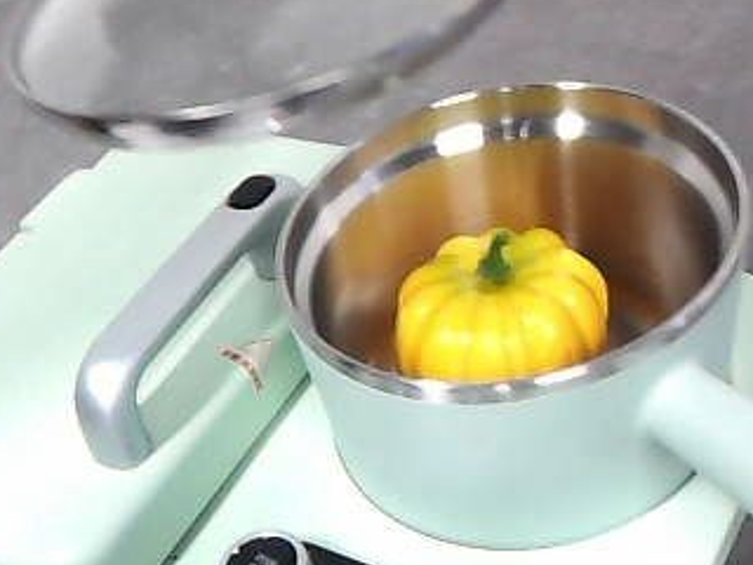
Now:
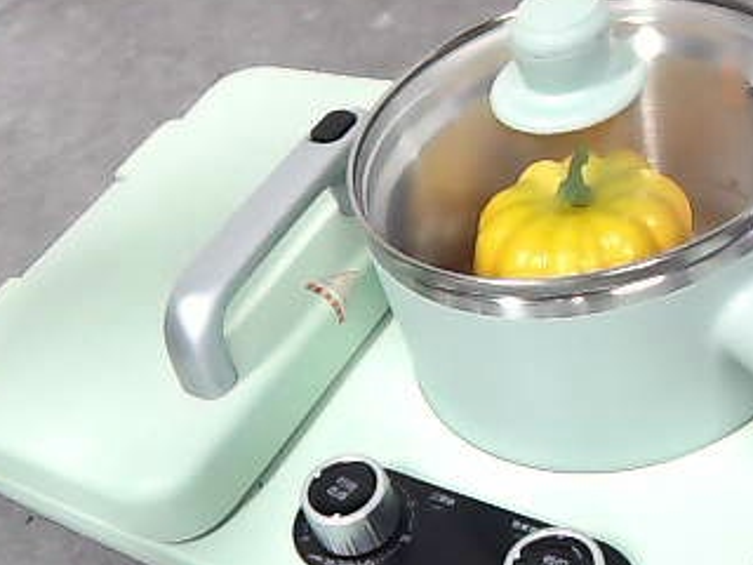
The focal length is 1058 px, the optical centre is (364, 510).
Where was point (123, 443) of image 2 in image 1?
[29, 515]
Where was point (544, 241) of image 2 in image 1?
[467, 319]
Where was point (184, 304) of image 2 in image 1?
[96, 373]
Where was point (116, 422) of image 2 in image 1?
[22, 492]
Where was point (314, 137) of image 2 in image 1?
[232, 203]
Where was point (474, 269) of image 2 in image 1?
[396, 350]
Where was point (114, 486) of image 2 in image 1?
[19, 560]
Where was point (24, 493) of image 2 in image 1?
out of view
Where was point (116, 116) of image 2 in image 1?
[19, 156]
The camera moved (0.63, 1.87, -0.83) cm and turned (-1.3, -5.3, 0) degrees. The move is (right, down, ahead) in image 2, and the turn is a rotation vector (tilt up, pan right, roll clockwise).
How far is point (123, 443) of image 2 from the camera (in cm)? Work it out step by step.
Same point in image 1: (29, 515)
Lens distortion: small
Corrected for the turn = (29, 515) rotated by (1.3, 5.3, 0) degrees = (134, 491)
Disparity in y = 491 - 443 = 48 px
Pixels from centre = 491 - 510 = -19 px
Depth = (focal length * move down - pixels from centre * move ahead) / disparity = (1058 * 1.87 - (-19) * (-0.83)) / 48 = (1978.46 - 15.77) / 48 = 1962.69 / 48 = 40.9 cm
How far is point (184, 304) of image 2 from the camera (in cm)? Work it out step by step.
Same point in image 1: (96, 373)
Lens distortion: small
Corrected for the turn = (96, 373) rotated by (1.3, 5.3, 0) degrees = (197, 351)
Disparity in y = 351 - 304 = 47 px
Pixels from centre = 351 - 510 = -159 px
Depth = (focal length * move down - pixels from centre * move ahead) / disparity = (1058 * 1.87 - (-159) * (-0.83)) / 47 = (1978.46 - 131.97) / 47 = 1846.49 / 47 = 39.3 cm
